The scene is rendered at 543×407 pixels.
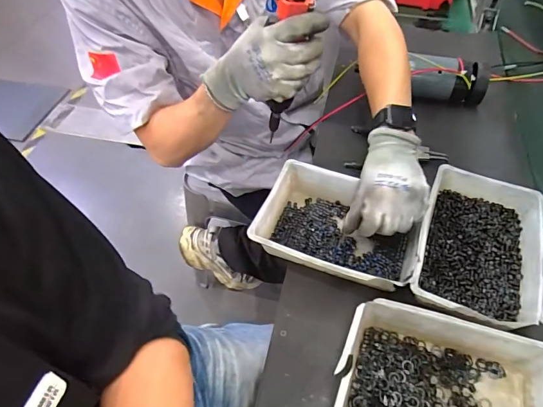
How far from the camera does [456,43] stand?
0.886 meters

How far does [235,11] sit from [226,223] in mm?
538

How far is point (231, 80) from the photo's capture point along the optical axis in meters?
0.470

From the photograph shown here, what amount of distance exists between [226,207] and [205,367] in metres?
0.457

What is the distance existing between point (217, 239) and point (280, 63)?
602 mm

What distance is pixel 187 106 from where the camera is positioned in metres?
0.541

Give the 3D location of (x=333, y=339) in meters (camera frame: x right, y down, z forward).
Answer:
(0.072, 0.158, 0.416)

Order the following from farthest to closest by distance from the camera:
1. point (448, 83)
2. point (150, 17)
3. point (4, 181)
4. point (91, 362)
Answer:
point (448, 83) > point (150, 17) > point (91, 362) > point (4, 181)

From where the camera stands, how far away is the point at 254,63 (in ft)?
1.430

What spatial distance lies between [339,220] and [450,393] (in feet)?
0.822

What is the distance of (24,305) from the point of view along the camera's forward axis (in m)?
0.222

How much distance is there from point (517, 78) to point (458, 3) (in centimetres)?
32.9

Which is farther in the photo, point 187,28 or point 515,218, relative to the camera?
point 187,28

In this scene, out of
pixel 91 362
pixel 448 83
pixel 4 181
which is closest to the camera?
pixel 4 181

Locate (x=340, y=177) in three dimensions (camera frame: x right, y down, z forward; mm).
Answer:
(97, -36, 511)

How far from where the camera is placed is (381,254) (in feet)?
1.573

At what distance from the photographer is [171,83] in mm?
596

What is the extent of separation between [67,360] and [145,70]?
0.420 meters

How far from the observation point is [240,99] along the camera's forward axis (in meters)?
0.497

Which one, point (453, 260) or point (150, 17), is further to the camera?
point (150, 17)

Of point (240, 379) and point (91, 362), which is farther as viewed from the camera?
point (240, 379)

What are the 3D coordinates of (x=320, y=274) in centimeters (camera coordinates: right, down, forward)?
(6.5, 9.3, 47.2)

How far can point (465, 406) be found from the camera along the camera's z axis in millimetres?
362
